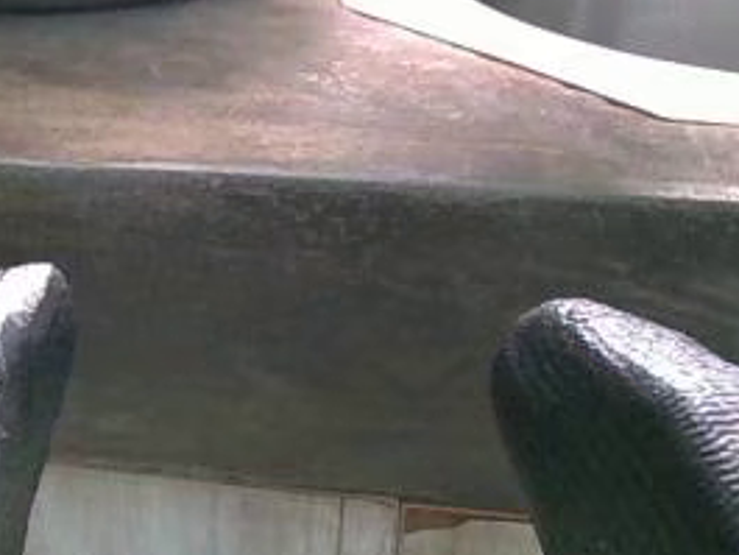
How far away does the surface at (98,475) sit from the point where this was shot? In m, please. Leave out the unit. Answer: 0.282
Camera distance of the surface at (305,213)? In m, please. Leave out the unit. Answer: 0.216
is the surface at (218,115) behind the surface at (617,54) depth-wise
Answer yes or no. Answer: no
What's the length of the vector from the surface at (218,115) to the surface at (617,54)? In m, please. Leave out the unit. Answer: 0.101
